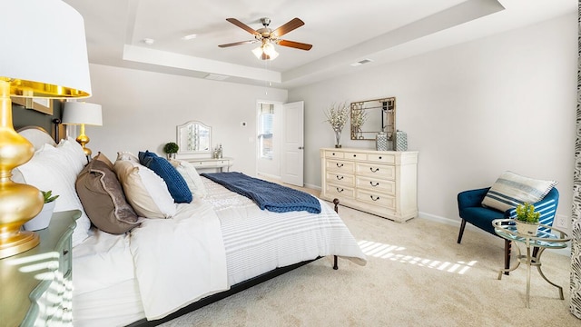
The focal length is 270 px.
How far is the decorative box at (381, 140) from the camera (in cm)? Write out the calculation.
Opposite edges: (382, 131), (382, 150)
True size ≈ 29.9 cm
Size in pixels = 150 - 131 = 19 px
Distance = focal length * true size / size in pixels = 270 * 29.9 / 19 = 424.9 cm
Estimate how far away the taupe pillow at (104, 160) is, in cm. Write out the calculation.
Opposite edges: (93, 156), (113, 166)
True size ≈ 17.8 cm
Size in pixels = sqrt((113 - 93)^2 + (166 - 156)^2) = 22 px
Distance = focal length * true size / size in pixels = 270 * 17.8 / 22 = 218.5 cm
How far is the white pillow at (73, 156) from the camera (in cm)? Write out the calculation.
Opposite edges: (62, 139), (83, 168)
True size ≈ 25.2 cm
Size in pixels = sqrt((83 - 62)^2 + (168 - 139)^2) = 36 px
Distance = focal length * true size / size in pixels = 270 * 25.2 / 36 = 189.0 cm
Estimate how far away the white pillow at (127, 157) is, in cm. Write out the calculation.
Opposite edges: (116, 156), (138, 158)
True size ≈ 20.6 cm
Size in pixels = sqrt((138 - 116)^2 + (158 - 156)^2) = 22 px
Distance = focal length * true size / size in pixels = 270 * 20.6 / 22 = 252.8 cm
